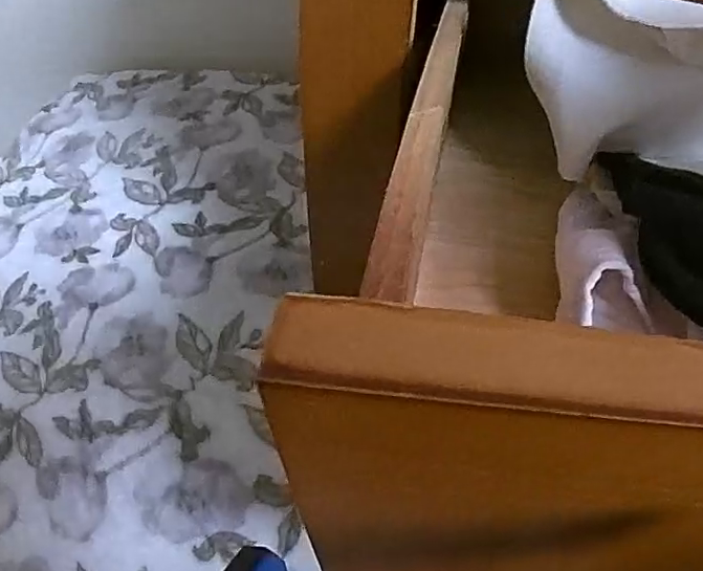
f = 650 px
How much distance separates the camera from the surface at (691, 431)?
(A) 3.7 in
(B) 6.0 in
A
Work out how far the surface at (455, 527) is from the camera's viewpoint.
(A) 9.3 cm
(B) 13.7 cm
B
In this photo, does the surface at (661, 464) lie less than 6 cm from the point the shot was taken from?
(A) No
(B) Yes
A
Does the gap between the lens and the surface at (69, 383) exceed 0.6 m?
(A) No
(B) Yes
A
